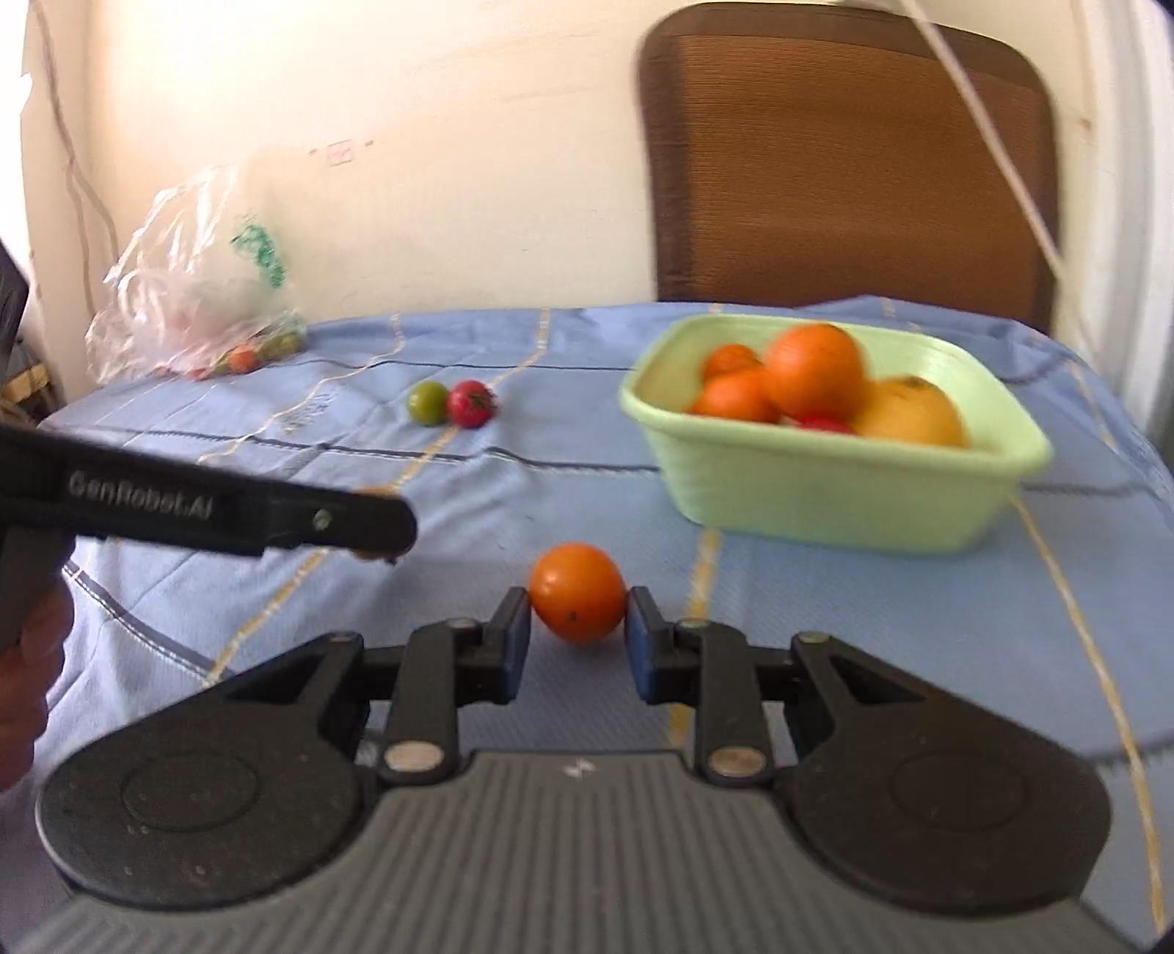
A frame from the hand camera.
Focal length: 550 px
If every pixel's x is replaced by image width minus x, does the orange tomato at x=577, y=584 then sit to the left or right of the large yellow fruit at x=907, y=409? right
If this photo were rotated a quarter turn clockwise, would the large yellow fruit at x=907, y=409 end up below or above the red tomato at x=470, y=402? below
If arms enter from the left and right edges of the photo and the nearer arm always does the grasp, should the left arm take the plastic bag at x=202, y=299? yes
